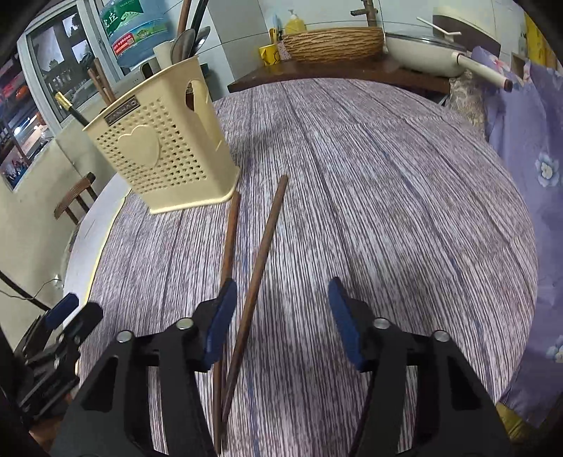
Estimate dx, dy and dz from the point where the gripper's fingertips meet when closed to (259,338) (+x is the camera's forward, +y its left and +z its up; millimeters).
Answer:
(9, 17, -42)

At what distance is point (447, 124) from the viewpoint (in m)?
0.24

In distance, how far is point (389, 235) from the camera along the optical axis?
16.3 cm

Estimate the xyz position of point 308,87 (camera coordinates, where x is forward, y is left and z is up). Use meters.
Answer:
(0.437, -0.061, 0.334)

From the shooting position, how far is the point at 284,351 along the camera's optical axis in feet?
0.42

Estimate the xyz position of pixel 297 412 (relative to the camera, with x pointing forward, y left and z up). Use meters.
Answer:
(0.099, -0.009, -0.118)

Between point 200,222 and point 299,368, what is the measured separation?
176mm

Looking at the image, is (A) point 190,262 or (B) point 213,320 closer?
(B) point 213,320

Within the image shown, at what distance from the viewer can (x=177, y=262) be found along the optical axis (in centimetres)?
19.7

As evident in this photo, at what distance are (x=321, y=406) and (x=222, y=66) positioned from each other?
1017 mm

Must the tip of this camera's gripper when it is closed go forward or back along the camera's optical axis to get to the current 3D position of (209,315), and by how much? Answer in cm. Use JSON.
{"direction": "back", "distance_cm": 4.6}

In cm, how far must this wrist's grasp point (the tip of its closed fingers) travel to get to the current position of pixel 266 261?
5.0

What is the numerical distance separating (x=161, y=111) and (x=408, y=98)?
1.380 ft

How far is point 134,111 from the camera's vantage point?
139 mm

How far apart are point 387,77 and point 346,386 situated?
2.287 feet

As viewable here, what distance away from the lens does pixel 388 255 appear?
15.3cm

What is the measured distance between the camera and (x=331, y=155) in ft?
0.80

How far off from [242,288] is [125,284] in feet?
0.51

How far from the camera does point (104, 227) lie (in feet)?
0.93

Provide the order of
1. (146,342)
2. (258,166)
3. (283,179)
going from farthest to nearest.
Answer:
(258,166) → (283,179) → (146,342)

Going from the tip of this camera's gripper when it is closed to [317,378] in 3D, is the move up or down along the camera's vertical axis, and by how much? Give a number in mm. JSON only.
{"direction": "down", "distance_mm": 60}

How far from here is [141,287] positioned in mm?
188

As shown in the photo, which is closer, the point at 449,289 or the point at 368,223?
the point at 449,289

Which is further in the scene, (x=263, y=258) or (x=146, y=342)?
(x=263, y=258)

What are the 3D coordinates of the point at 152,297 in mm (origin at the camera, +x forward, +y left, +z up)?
(178, 128, -70)

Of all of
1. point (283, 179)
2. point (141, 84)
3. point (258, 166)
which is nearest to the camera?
point (141, 84)

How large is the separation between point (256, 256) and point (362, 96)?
37.2 cm
